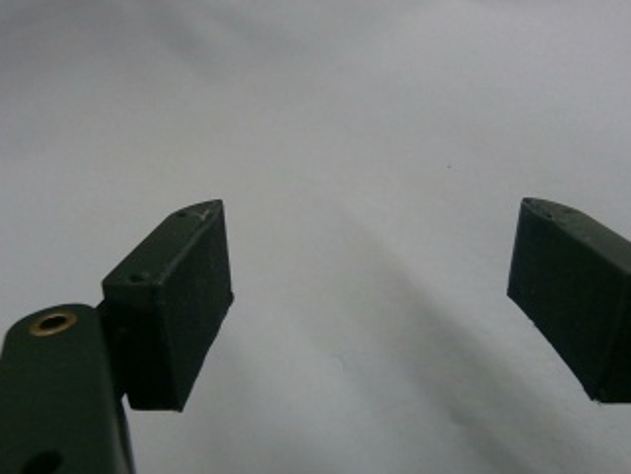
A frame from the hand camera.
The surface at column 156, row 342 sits 7.3 centimeters from the camera.
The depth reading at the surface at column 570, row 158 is 15.9 centimeters.
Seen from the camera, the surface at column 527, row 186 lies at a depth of 15.8 centimeters.
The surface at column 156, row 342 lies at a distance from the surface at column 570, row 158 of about 16.0 centimeters.
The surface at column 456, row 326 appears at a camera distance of 13.7 centimeters.
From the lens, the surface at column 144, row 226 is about 19.1 centimeters away.
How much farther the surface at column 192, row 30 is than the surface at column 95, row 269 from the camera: 7.8 centimeters.
